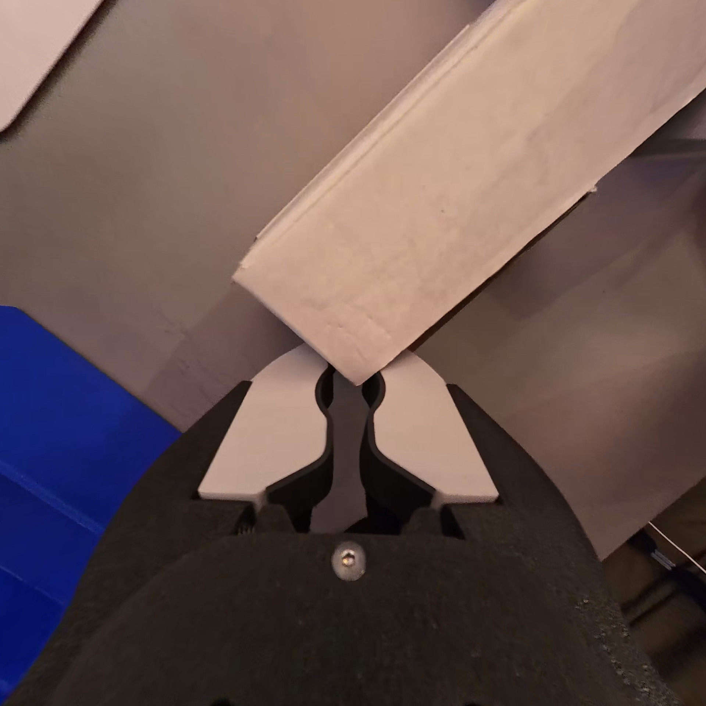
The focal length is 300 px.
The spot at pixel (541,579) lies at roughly 5.1 centimetres from the camera.
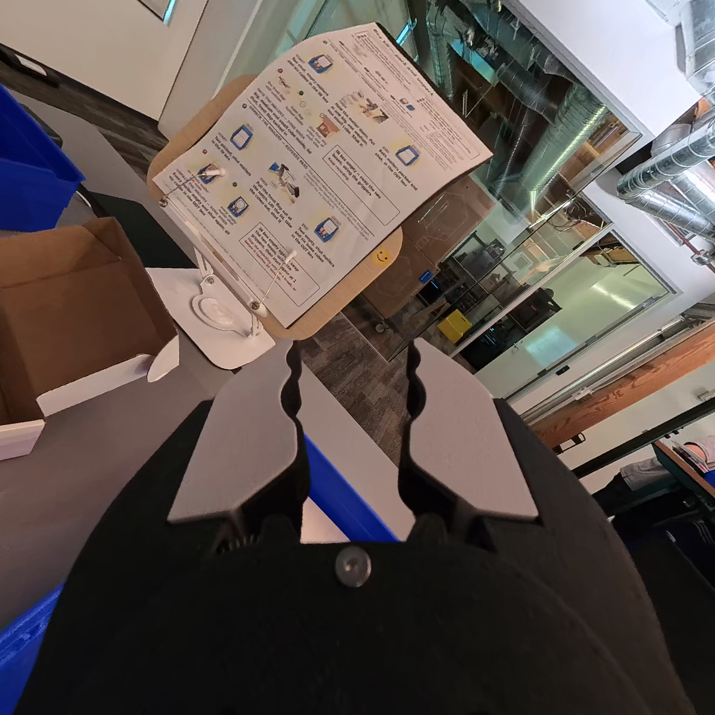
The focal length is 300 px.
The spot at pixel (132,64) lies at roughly 241.9 centimetres from the camera.
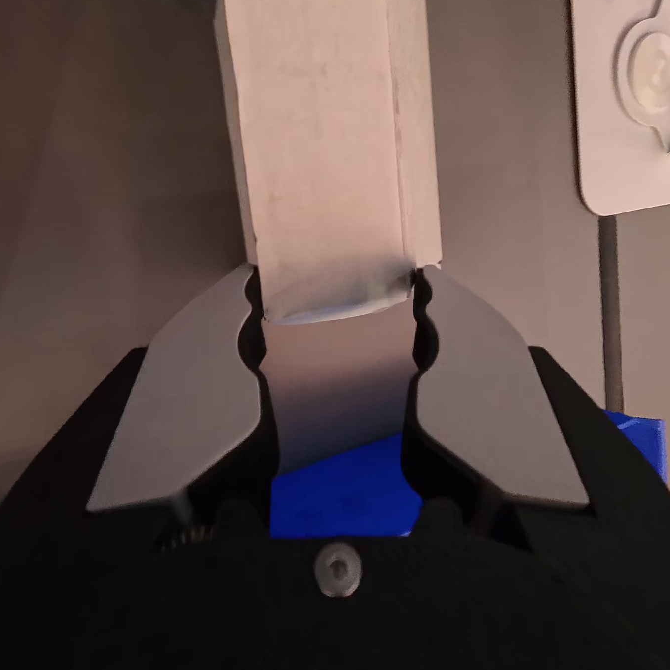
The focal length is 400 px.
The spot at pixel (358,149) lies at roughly 11.9 centimetres from the camera.
